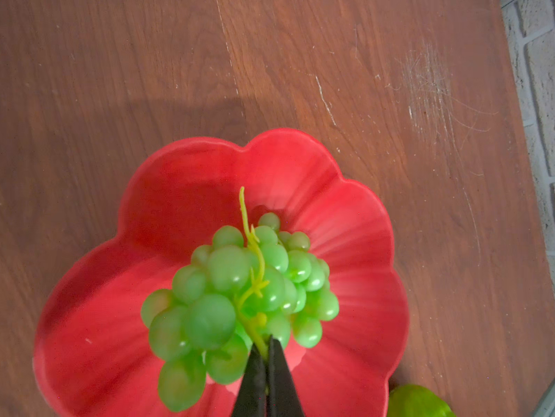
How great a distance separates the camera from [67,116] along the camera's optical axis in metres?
0.151

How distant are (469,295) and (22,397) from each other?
1.624 feet

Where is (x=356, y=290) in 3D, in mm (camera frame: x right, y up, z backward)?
(73, -72, -221)

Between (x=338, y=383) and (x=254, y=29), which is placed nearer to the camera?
(x=338, y=383)

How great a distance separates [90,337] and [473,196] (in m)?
0.493

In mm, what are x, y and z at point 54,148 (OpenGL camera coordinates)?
(-145, 36, -147)

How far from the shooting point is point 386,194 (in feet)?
0.948

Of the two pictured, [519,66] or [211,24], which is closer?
[211,24]

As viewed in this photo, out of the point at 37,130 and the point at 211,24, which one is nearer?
the point at 37,130

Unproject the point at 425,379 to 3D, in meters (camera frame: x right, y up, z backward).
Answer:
(0.187, -0.203, -0.299)

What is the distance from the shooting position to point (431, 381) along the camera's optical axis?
30.5 centimetres

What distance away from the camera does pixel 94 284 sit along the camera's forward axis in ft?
0.405

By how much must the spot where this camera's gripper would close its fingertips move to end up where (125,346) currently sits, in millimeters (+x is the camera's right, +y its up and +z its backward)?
(-91, -27, -48)

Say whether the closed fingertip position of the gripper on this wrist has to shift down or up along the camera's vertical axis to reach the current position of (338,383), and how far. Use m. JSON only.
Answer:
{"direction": "down", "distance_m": 0.087}

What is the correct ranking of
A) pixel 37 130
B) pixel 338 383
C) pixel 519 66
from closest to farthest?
1. pixel 37 130
2. pixel 338 383
3. pixel 519 66

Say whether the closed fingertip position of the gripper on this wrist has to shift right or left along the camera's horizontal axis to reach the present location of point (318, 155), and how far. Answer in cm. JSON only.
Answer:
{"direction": "right", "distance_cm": 3.6}

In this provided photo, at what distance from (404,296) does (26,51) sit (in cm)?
32.7

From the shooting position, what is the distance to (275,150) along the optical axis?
172mm

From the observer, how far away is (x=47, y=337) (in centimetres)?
10.5

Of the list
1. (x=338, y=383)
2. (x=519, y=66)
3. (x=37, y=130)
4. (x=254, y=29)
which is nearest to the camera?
(x=37, y=130)

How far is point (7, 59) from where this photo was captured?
0.140 metres

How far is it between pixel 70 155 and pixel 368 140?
0.918 ft

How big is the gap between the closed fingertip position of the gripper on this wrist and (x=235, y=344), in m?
0.018

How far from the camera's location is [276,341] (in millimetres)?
88

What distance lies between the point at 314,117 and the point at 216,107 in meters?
0.102

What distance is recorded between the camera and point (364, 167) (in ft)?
0.902

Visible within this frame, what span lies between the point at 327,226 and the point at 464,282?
28.3cm
